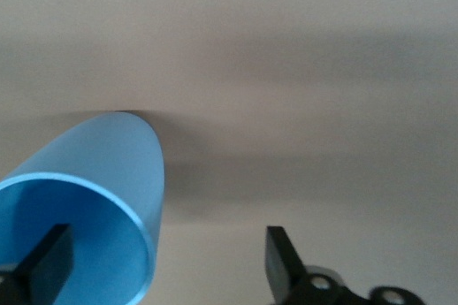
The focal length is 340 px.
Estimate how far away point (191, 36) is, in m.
0.210
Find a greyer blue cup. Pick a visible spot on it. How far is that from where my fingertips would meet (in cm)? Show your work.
Where the fingertips would meet: pixel (172, 235), depth ≈ 16.4 cm
Greyer blue cup: pixel (95, 179), depth ≈ 13.1 cm
Forward = object depth - fingertip depth = 13.1 - 16.4 = -3.3 cm
Right of the fingertips ≈ -2.7 cm
Down from the fingertips ≈ -3.3 cm
Distance = sqrt(forward^2 + right^2 + down^2) = sqrt((-3.3)^2 + (-2.7)^2 + (-3.3)^2) = 5.4 cm
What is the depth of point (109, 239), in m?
0.195
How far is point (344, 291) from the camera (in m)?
0.103
